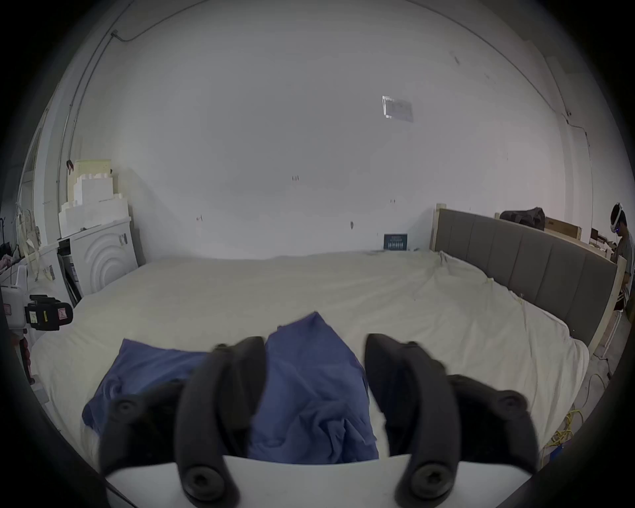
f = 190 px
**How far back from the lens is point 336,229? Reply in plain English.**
Relative to the camera, point 336,229 sits at a depth of 1.15m.

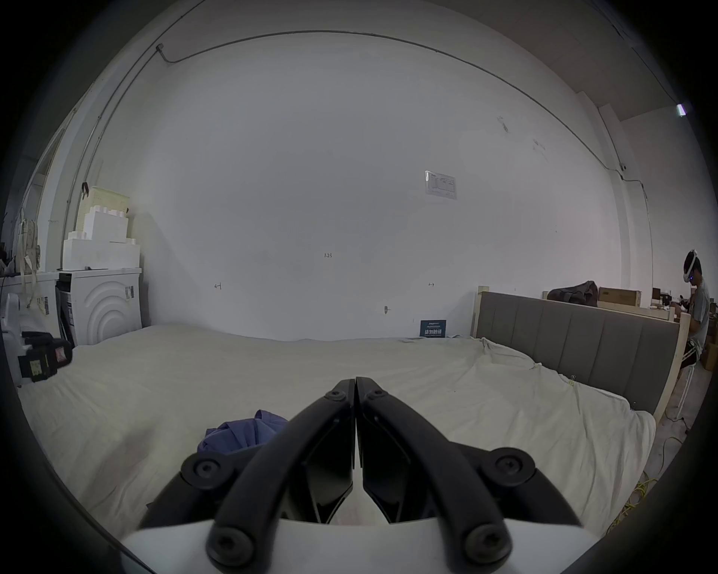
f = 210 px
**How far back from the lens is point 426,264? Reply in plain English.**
Relative to the camera, point 426,264 sits at a depth of 1.22m.

